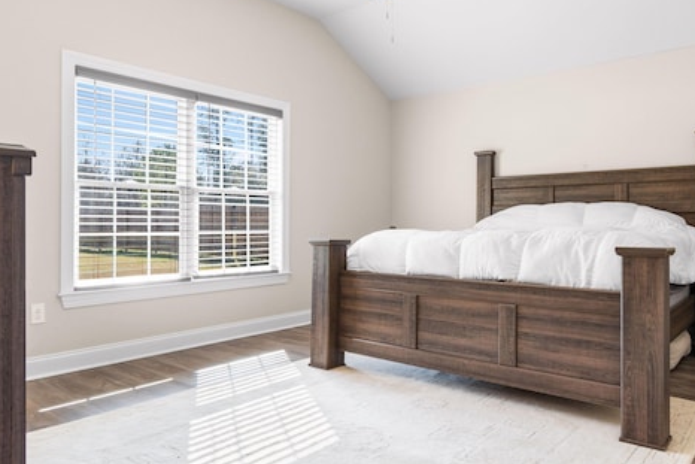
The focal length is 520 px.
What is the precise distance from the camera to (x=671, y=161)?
155 inches

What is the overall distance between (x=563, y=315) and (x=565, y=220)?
6.30 ft

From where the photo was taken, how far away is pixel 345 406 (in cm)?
256

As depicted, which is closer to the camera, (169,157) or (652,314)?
(652,314)

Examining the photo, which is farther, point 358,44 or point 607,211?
point 358,44

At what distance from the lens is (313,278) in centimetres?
331

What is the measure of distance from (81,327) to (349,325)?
1687 mm

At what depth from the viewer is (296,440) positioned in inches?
86.2

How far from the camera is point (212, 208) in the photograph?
13.6ft

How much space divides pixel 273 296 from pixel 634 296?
3.07 meters

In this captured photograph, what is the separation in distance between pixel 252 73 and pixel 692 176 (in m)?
3.54

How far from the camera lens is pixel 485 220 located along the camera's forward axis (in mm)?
4532

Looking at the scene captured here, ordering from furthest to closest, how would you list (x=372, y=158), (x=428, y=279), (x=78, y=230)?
(x=372, y=158) → (x=78, y=230) → (x=428, y=279)

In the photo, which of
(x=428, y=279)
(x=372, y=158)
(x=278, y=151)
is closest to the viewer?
(x=428, y=279)

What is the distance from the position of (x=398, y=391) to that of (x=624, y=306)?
48.0 inches

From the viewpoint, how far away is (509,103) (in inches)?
192

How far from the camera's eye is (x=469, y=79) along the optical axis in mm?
5065

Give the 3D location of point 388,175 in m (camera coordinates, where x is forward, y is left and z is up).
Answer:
(5.75, -0.46, 0.63)

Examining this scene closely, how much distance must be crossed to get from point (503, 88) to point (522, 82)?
0.20 metres

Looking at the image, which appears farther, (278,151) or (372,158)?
(372,158)

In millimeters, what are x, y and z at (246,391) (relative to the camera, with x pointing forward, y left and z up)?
(2836, 531, -850)

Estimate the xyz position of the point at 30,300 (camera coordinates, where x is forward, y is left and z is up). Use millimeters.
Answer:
(3183, 1841, -399)

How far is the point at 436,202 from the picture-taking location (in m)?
5.41
